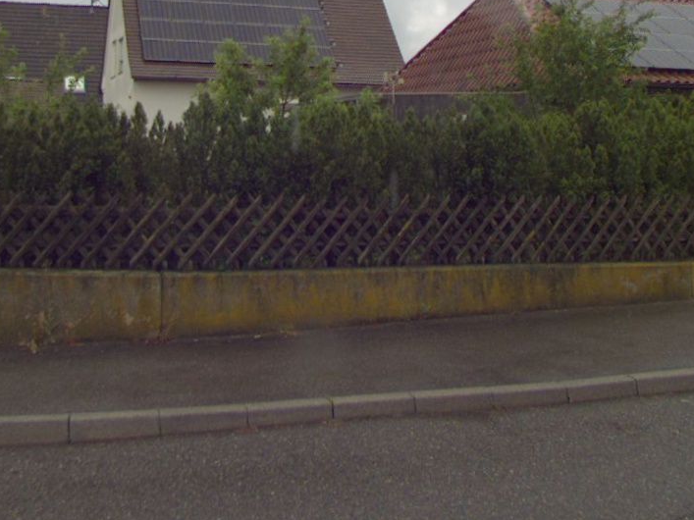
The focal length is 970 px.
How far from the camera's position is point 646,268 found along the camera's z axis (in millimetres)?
9181

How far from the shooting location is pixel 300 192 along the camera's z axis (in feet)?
26.5

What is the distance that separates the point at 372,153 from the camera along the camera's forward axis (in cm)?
833

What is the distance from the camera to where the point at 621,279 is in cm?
909

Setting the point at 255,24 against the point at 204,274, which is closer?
the point at 204,274

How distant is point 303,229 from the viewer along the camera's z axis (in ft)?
27.2

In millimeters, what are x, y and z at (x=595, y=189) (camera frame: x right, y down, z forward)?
(2268, -643, 9325)

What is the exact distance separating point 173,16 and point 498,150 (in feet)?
78.0

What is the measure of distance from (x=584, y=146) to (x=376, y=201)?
205cm

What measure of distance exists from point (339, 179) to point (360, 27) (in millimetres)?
25405

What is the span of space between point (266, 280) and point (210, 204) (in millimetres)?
721

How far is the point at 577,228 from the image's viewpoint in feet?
29.6

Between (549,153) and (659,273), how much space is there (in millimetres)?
1470

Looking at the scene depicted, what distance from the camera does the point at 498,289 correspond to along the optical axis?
8.57 metres

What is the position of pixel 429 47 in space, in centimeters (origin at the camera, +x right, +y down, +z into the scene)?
(199, -496, 2360)

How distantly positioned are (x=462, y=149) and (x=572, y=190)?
1.13 m

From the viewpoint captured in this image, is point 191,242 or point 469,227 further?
point 469,227

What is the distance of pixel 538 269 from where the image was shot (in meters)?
8.74

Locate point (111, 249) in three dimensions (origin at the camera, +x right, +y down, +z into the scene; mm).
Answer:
(-1813, -69, 7385)

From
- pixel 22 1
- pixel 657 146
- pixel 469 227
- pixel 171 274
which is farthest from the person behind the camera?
pixel 22 1

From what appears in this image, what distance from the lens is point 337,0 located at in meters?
33.1

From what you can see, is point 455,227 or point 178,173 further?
point 455,227

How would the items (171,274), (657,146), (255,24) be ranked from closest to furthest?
(171,274) < (657,146) < (255,24)
